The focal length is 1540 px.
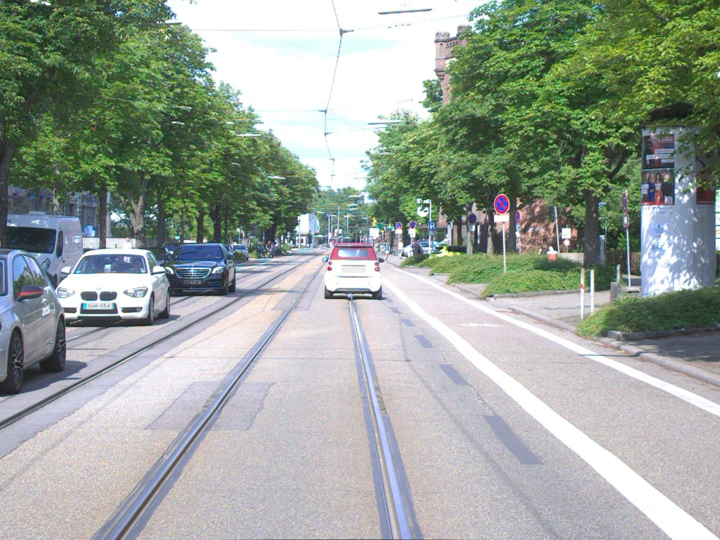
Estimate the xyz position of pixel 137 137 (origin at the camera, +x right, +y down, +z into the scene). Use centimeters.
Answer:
(-843, -501, 5828)

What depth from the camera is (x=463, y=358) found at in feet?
66.6

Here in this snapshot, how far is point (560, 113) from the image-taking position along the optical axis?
44175 millimetres

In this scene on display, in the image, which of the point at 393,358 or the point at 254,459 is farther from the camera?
the point at 393,358

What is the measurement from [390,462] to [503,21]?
37927 millimetres

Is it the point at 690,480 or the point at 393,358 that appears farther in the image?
the point at 393,358

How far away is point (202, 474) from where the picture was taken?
9991mm

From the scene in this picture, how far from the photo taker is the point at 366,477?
10.0 m

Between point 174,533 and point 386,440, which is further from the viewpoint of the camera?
point 386,440

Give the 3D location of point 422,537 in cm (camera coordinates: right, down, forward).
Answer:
(33, 138, 802)

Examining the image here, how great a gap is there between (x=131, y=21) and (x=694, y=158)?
16.5 meters

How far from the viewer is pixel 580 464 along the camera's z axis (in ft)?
35.0

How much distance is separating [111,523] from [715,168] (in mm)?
25230

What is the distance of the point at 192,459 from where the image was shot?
10.9 meters

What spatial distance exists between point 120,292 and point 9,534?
20166 mm

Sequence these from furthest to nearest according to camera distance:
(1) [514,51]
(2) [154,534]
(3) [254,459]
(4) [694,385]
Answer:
(1) [514,51], (4) [694,385], (3) [254,459], (2) [154,534]

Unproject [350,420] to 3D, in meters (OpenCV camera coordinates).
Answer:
(-0.08, 1.26, 13.06)

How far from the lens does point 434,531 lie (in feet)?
26.8

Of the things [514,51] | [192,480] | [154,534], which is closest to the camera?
[154,534]

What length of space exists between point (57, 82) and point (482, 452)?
29.9 meters

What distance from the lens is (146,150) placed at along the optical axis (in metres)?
59.2

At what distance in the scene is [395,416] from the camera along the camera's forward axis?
1346 cm

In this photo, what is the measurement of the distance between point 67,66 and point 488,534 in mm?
33068
